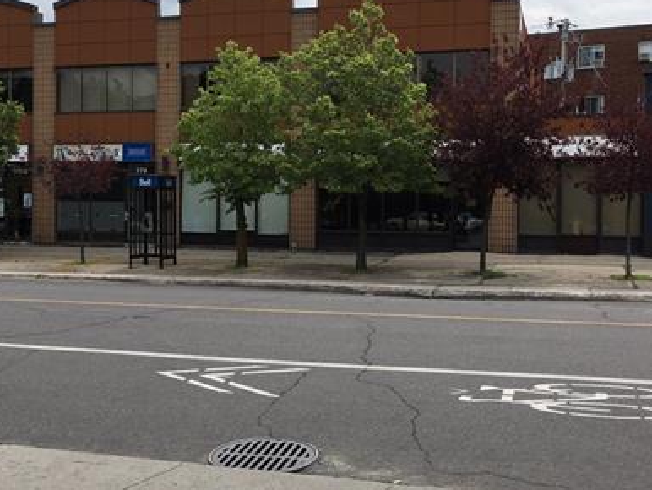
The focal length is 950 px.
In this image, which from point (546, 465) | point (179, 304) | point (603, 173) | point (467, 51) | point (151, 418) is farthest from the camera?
point (467, 51)

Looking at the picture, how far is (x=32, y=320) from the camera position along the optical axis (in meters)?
13.7

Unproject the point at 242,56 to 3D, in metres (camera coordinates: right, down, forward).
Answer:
(-2.02, -4.55, 22.84)

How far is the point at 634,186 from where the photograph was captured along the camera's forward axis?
64.9 ft

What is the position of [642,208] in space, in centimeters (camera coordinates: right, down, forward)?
(861, -100, 2633)

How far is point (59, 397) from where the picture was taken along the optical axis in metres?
8.74

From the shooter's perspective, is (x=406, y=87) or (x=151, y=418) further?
(x=406, y=87)

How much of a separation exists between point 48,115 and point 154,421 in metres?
26.1

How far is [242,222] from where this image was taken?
925 inches

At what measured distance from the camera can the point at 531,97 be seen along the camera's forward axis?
63.9 ft

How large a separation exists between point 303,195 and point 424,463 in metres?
22.8

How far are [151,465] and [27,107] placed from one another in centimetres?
2824

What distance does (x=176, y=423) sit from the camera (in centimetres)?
789

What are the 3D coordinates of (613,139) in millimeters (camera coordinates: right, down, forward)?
(5894, -2170, 19750)

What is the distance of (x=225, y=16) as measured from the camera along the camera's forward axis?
30020 mm

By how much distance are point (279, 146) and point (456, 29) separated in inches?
320

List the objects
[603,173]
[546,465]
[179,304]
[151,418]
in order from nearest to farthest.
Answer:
[546,465], [151,418], [179,304], [603,173]

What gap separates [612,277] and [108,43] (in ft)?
61.3

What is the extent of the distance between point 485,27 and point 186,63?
963cm

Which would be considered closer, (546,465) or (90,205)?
(546,465)

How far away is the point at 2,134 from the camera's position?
27666 mm

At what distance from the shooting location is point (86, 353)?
35.9 feet

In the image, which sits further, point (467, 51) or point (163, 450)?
point (467, 51)
